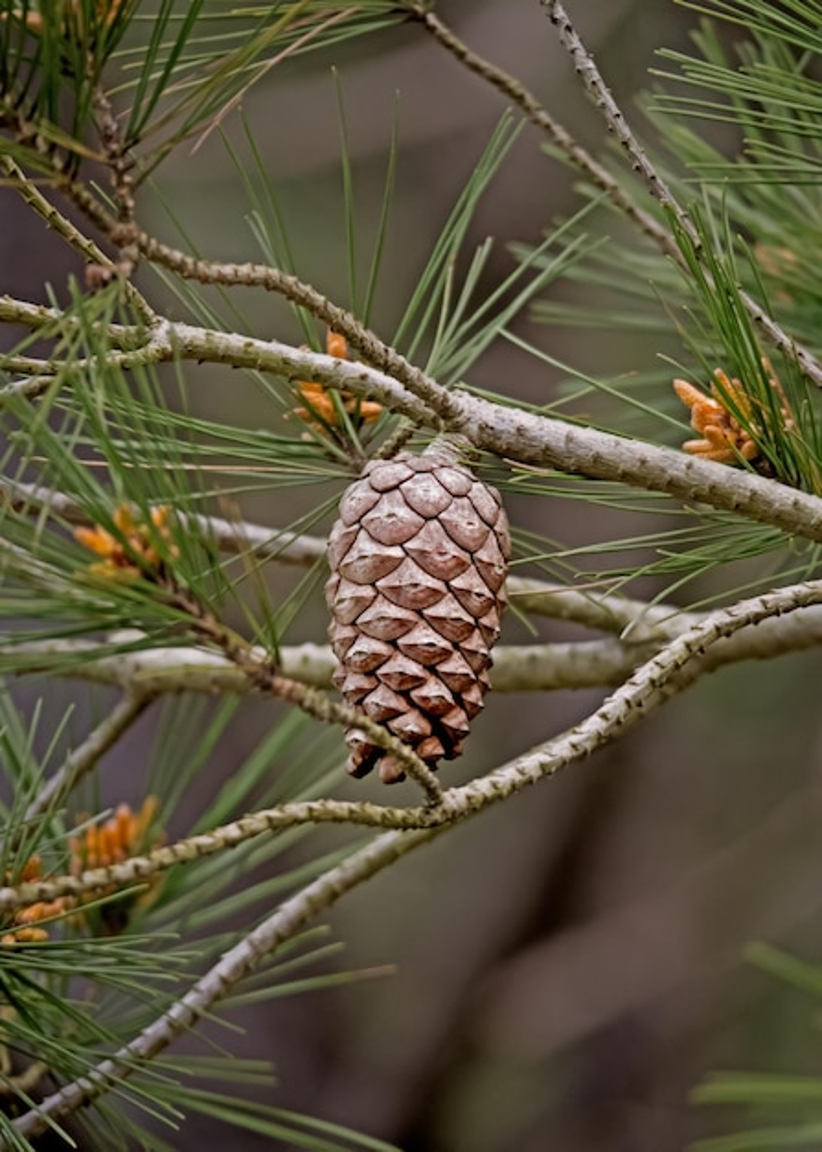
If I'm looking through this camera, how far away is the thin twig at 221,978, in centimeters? 64.1cm
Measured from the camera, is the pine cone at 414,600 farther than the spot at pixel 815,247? No
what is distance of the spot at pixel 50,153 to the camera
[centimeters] 48.6cm
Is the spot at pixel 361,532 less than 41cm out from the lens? No
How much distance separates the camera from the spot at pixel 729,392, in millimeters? 590mm
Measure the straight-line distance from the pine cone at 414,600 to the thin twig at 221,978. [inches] 6.0in
